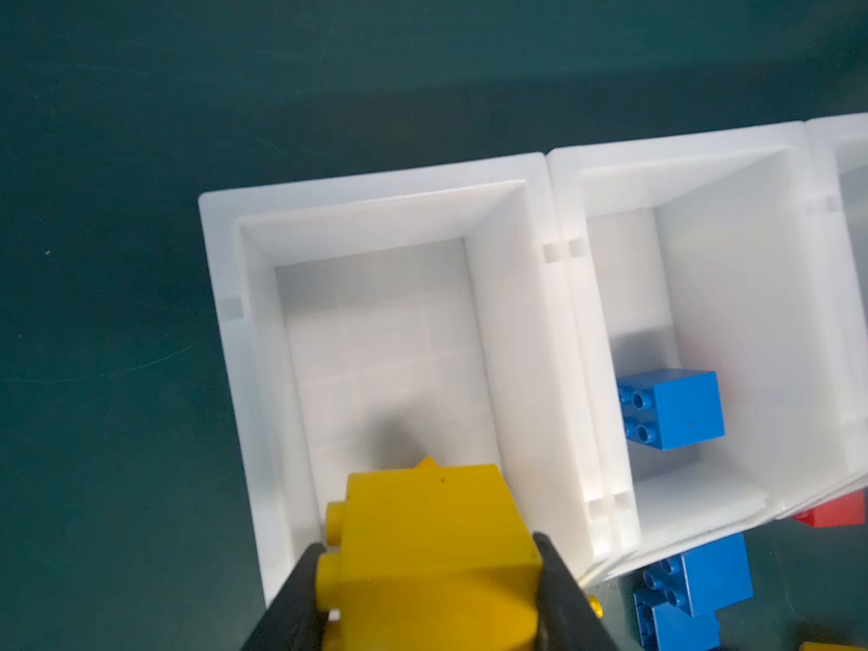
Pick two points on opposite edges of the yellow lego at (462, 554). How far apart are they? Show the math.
Actual span ≈ 4.2 cm
Opposite edges: (320, 554), (540, 554)
Span in pixels = 540 − 320 = 220 px
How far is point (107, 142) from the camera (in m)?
0.196
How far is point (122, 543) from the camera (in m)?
0.190
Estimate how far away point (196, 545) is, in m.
0.195
